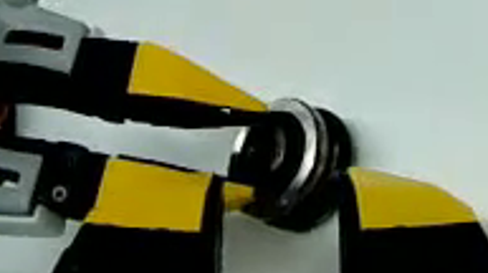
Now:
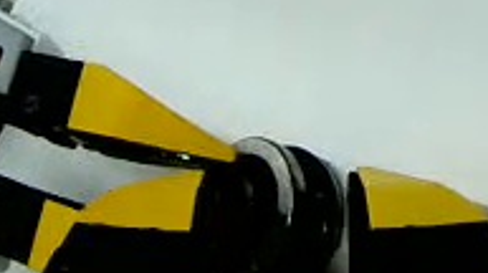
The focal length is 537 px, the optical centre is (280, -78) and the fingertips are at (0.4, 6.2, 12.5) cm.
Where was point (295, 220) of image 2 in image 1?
[322, 167]
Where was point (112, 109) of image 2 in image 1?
[168, 76]
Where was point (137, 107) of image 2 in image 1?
[189, 73]
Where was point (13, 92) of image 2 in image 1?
[76, 70]
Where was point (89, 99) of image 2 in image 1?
[146, 69]
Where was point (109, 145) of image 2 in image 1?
[164, 108]
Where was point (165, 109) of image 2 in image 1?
[211, 75]
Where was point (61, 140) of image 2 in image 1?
[112, 116]
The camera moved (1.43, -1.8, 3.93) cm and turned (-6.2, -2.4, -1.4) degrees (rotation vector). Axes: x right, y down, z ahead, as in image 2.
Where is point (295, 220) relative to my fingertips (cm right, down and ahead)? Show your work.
Match in image 1: (322, 167)
Lens distortion: too large to triangulate
Estimated depth ≈ 11.0 cm
Right of the camera ≈ 0.3 cm
Down from the camera ≈ 6.9 cm
From the fingertips = (right, down, depth) - fingertips = (0.3, 6.9, 11.0) - (0.4, 6.2, 12.5) = (-0.1, 0.7, -1.5) cm
Between the fingers? yes
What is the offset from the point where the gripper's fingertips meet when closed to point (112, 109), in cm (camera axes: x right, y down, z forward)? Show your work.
Match in image 1: (168, 76)
Lens distortion: significant, but it mostly cancels in the depth
Without the rotation = (168, 76) rotated by (6.2, 2.4, 1.4) degrees = (191, 11)
Parallax in y = 11 - 109 = -98 px
Pixels from centre = 11 - (-78) = 89 px
Depth = (focal length × move down - pixels from centre × move ahead) / parallax = (537 × (-1.8) - 89 × 3.93) / (-98) = (-966.6 - 349.77) / (-98) = -1316.37 / (-98) = 13.4 cm
Right of the camera ≈ -4.6 cm
Down from the camera ≈ 5.1 cm
From the fingertips = (right, down, depth) - fingertips = (-4.6, 5.1, 13.4) - (0.4, 6.2, 12.5) = (-5.0, -1.1, 0.9) cm
Between the fingers? maybe
